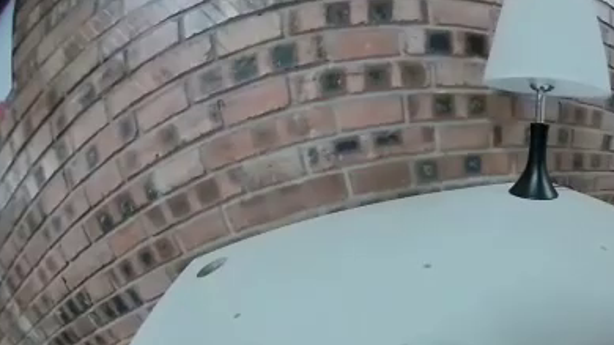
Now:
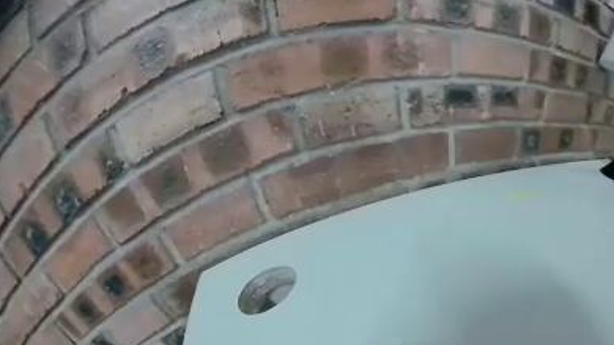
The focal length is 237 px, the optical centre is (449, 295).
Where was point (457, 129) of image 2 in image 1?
[350, 169]
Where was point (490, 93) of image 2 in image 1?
[372, 139]
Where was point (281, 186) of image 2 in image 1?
[237, 212]
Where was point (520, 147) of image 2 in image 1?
[416, 176]
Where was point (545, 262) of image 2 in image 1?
[338, 255]
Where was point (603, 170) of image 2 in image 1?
[511, 188]
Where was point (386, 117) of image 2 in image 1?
[294, 168]
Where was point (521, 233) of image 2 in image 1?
[348, 239]
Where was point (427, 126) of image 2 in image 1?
[325, 170]
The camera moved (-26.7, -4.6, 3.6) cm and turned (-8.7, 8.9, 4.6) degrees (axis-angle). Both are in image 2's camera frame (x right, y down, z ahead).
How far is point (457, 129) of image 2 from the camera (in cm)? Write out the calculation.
Same point in image 1: (350, 169)
Lens distortion: too large to triangulate
Depth ~ 27.7 cm
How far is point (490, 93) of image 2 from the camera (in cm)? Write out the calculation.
Same point in image 1: (372, 139)
Lens distortion: too large to triangulate
Depth ~ 26.0 cm
